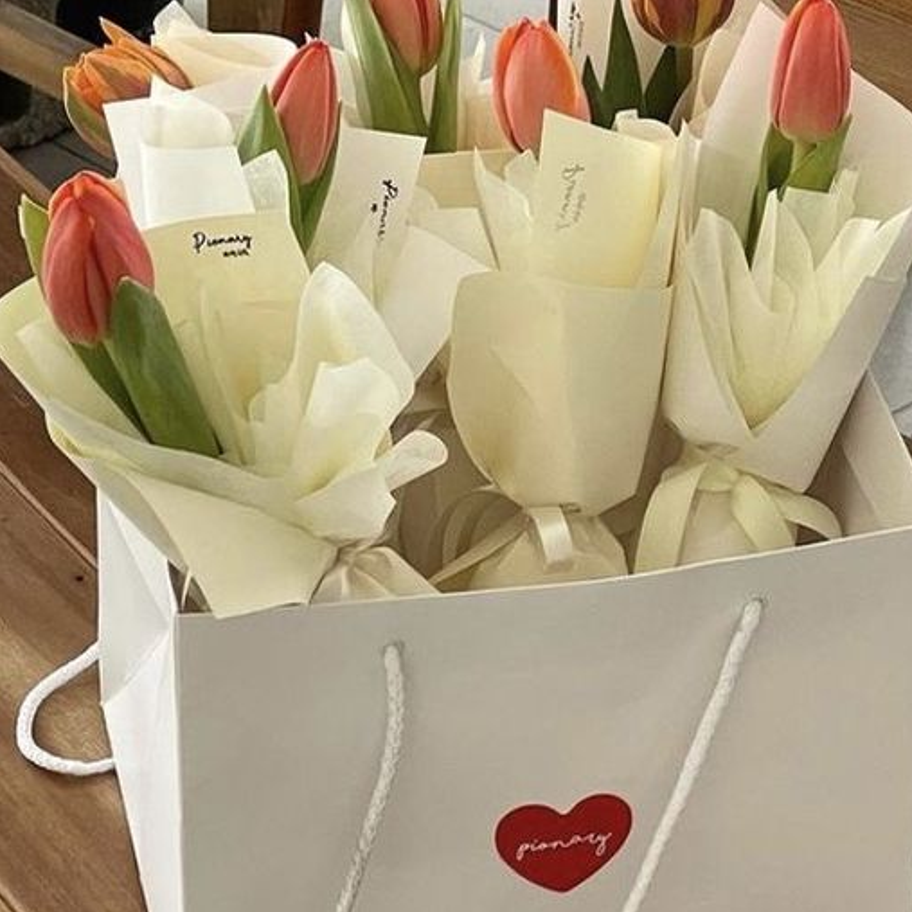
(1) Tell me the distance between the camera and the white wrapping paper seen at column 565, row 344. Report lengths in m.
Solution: 1.40 metres
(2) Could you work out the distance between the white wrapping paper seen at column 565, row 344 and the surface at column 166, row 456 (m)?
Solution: 0.17 metres
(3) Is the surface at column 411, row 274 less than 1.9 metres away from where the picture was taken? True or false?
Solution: true
